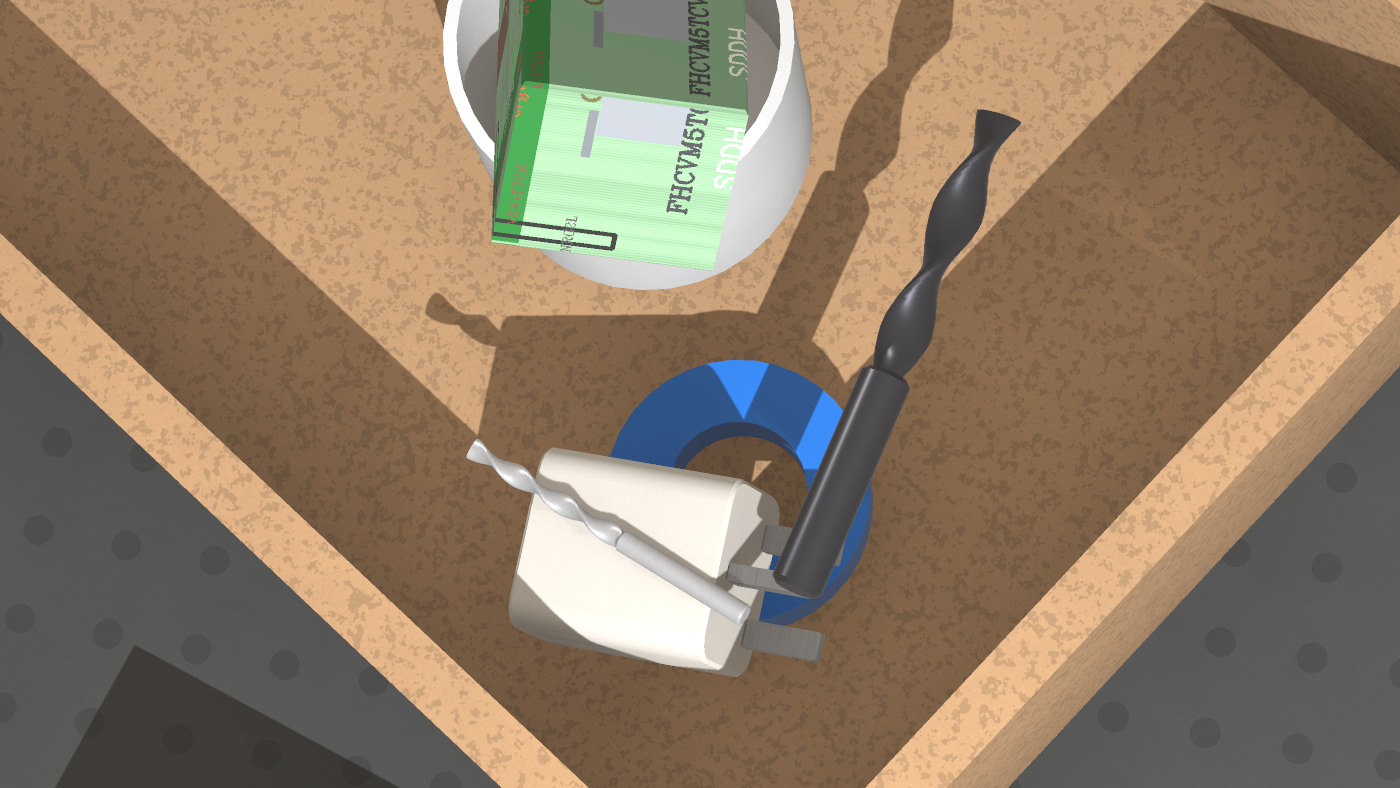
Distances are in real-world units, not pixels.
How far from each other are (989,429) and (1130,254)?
0.053 m

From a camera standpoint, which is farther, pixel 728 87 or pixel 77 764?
pixel 77 764

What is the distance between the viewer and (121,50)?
115.5 cm

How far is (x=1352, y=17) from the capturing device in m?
1.048

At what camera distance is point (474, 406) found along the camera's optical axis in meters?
1.133

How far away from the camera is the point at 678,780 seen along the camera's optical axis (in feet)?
3.653

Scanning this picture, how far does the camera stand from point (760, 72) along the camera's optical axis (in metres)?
1.139

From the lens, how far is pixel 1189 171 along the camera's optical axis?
1.131 metres

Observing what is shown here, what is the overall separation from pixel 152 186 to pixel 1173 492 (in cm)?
28.1

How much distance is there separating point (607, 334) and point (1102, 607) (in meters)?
0.183

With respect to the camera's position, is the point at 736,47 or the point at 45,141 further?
the point at 45,141

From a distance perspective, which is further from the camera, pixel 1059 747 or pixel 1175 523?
pixel 1059 747

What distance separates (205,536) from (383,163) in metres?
0.098

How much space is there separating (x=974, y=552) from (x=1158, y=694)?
0.054m

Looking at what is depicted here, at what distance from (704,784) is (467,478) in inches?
3.59

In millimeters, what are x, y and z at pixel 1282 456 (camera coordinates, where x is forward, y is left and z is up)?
(1050, -127, -14)

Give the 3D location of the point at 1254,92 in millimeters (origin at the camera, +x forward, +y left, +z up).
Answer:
(1134, -130, 71)

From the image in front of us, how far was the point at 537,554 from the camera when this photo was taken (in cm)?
107.2

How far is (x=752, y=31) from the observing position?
1141 millimetres

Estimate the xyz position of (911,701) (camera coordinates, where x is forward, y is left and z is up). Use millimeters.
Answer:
(1113, -49, -71)

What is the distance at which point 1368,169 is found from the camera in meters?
1.128
